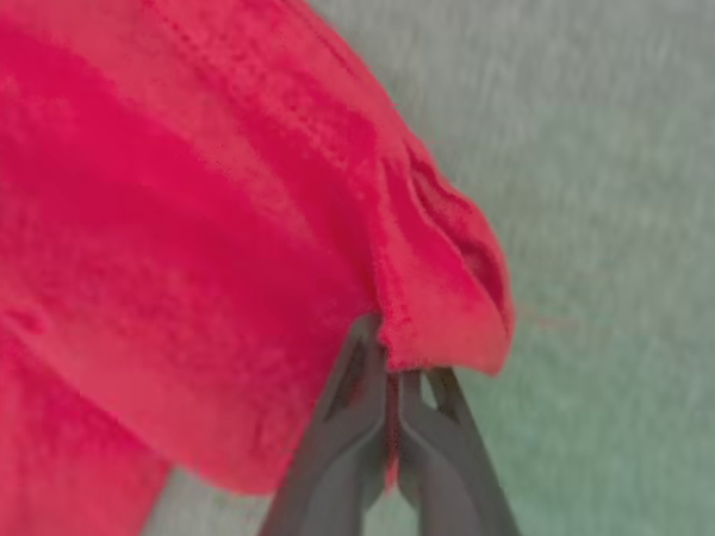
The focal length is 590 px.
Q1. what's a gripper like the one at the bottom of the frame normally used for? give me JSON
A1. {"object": "gripper", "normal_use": "grasping, holding and moving objects"}

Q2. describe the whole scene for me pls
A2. A piece of bright red cloth fills the left side and reaches the middle of the frame, with a folded edge near the centre. Two grey gripper jaws come up from the bottom and meet at that fold. The surface behind is a plain grey-green, and the picture is rather blurry.

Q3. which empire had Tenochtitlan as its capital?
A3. Tenochtitlan was the capital of the Aztec Empire.

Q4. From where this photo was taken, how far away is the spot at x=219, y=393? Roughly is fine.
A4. about 12 cm

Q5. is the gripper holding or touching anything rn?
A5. Yes, the jaws are at the folded edge of a piece of red fabric and appear to be pinching it.

